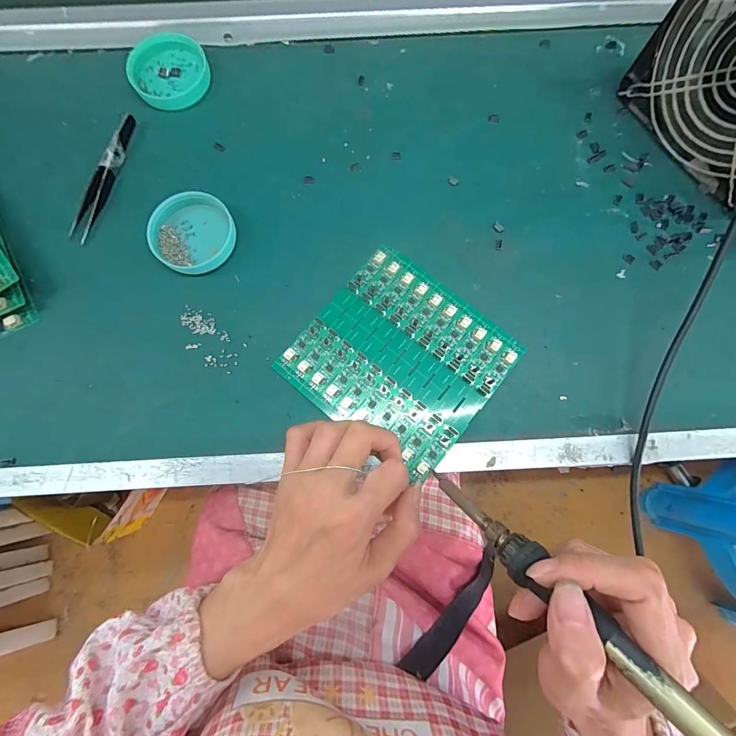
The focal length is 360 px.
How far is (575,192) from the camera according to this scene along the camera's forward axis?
0.303m

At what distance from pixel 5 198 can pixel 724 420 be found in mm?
603

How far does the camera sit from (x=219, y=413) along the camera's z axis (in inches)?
10.66

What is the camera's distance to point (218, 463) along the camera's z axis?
0.854ft

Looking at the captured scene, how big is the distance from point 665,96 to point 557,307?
190 mm

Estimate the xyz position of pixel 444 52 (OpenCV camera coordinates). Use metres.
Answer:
(0.070, -0.291, 0.333)

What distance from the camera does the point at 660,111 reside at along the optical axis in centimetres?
29.6

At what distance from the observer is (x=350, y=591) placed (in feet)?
0.690

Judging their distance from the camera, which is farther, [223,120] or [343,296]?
[223,120]

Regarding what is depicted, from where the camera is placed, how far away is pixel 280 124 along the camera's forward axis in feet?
1.043

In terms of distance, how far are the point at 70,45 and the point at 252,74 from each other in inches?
7.07

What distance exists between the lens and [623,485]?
94.9 centimetres

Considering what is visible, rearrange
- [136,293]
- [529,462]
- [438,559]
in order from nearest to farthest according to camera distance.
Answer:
[529,462] → [136,293] → [438,559]

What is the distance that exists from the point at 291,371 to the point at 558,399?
20.1 centimetres

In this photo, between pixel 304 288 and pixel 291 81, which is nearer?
pixel 304 288

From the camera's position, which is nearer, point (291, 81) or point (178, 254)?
point (178, 254)

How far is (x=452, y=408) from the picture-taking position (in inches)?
10.47

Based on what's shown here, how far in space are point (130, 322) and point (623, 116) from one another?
450 mm

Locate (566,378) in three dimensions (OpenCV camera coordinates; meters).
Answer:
(0.151, 0.008, 0.274)

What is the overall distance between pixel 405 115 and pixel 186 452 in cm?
33.4

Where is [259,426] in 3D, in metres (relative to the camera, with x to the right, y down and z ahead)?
(-0.081, 0.044, 0.270)

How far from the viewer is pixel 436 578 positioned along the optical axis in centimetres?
36.9

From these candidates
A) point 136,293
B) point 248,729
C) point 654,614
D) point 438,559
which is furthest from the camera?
point 438,559
